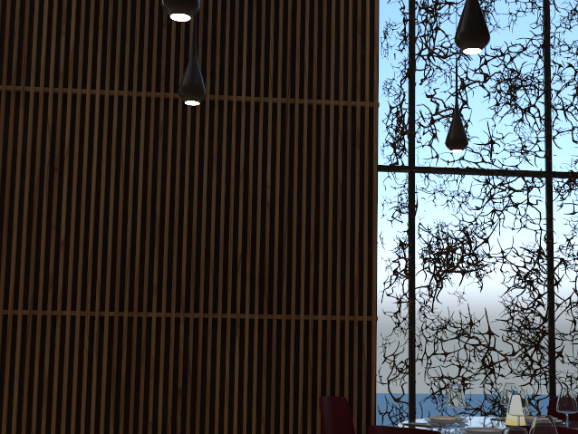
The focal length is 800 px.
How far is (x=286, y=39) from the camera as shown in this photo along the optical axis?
733cm

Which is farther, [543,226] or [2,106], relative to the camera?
[543,226]

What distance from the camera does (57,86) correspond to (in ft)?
23.4

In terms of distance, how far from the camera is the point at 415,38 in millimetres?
7767

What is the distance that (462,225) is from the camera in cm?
723

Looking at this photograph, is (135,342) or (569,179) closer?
(135,342)

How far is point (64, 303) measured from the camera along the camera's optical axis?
6.86 metres

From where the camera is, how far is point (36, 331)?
676 centimetres

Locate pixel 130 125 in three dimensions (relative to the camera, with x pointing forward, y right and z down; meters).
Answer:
(7.12, -1.39, -0.80)

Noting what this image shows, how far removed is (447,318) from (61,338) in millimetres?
3479

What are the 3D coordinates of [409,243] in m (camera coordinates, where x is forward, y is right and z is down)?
(7.13, 1.07, 0.24)

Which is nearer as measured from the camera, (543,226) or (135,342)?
(135,342)

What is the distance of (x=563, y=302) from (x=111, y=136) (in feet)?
14.6

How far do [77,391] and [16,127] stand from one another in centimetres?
233

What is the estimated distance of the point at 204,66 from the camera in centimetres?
724

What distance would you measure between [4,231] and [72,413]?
163 centimetres

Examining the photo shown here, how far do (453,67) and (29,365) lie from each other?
476 cm

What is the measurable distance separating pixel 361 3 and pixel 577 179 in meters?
2.68

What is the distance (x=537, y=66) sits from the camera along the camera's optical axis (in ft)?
25.9

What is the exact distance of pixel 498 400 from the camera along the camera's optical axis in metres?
7.23

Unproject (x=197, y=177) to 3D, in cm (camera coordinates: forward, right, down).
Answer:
(704, -80, -34)
